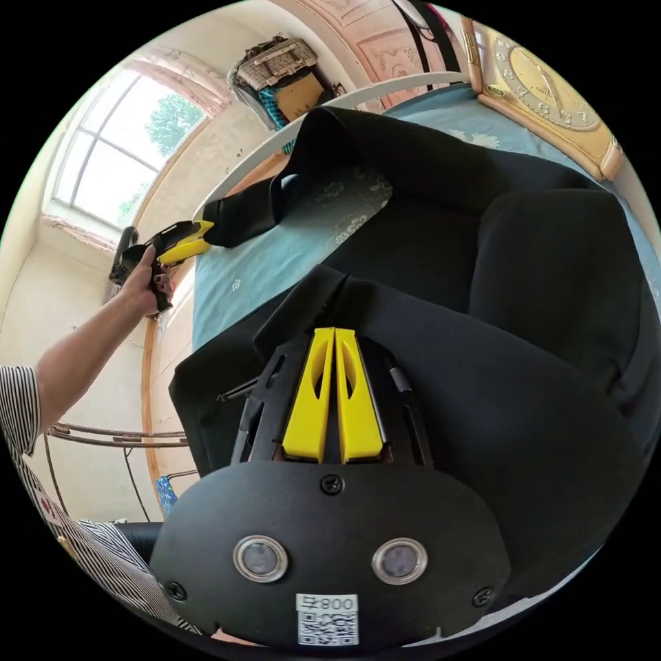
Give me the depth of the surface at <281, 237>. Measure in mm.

313 mm, roughly.

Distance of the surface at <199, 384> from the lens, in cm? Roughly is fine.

That's 29 cm.

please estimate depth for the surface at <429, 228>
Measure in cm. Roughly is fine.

Looks like 19 cm.

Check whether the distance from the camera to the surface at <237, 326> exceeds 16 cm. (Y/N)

Y

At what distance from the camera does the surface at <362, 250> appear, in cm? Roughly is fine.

It's about 22 cm away.

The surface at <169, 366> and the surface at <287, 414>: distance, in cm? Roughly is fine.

300 cm or so.

